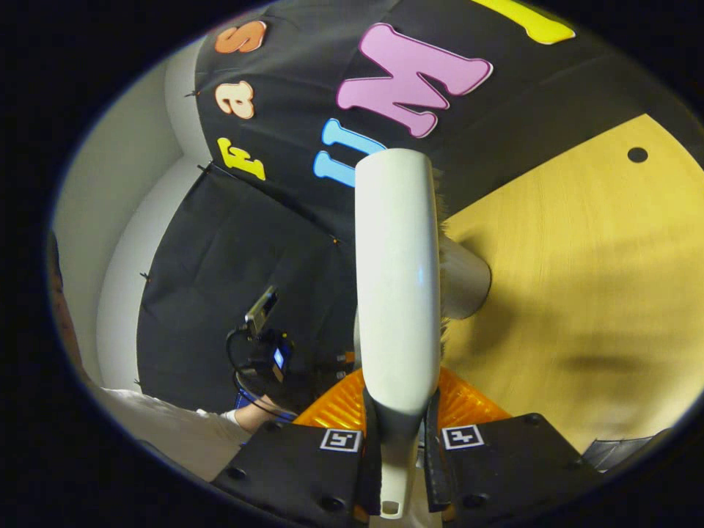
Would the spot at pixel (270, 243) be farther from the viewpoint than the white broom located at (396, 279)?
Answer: yep
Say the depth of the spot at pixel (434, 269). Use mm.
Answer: 90 millimeters
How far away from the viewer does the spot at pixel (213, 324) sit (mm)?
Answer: 1163 millimeters
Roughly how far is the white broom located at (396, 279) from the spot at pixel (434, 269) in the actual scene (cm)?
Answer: 1.6 centimeters
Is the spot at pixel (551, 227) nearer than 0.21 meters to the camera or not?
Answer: nope
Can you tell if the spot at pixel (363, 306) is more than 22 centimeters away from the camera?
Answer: nope
